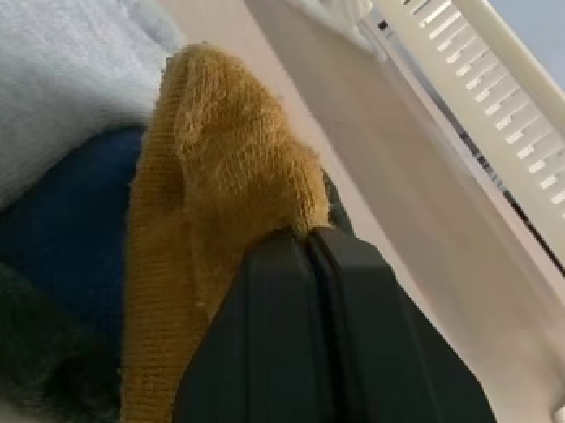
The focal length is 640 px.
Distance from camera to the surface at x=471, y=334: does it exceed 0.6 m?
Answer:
no
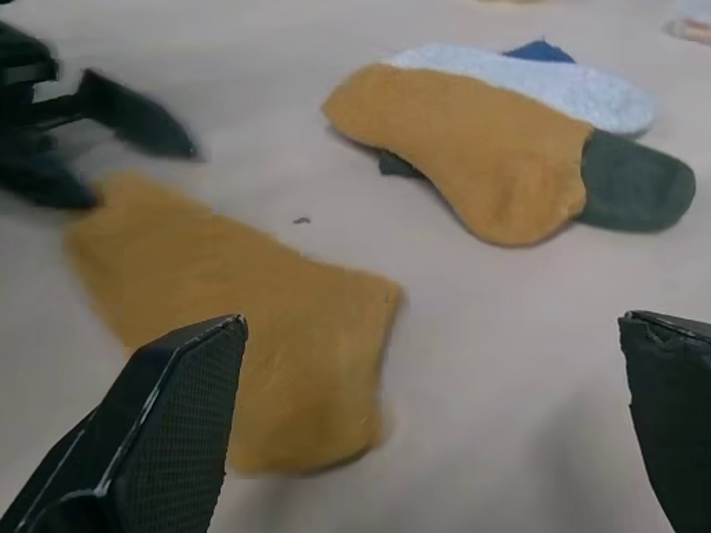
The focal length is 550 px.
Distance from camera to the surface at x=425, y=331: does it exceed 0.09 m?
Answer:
yes
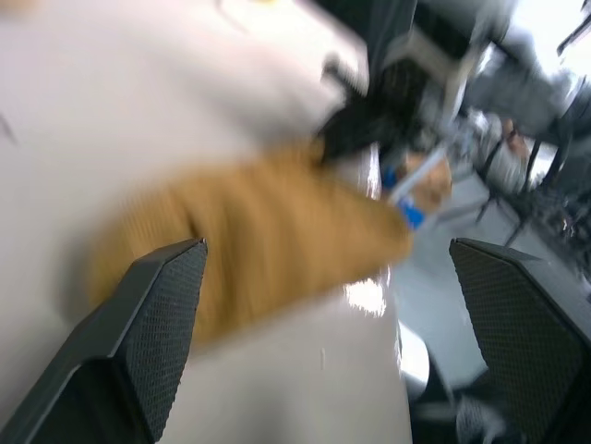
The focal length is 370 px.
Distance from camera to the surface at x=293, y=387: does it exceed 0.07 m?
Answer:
yes
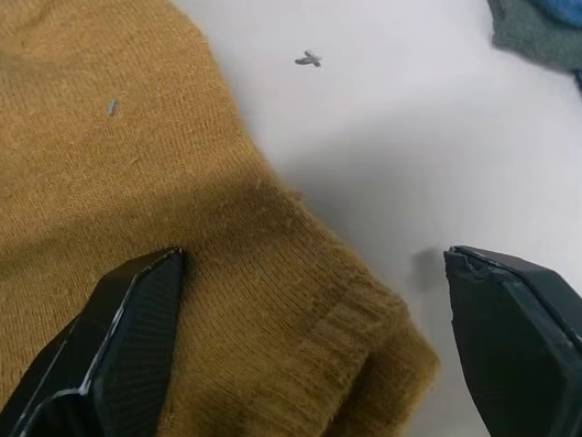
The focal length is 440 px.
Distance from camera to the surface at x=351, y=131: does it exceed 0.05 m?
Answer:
yes
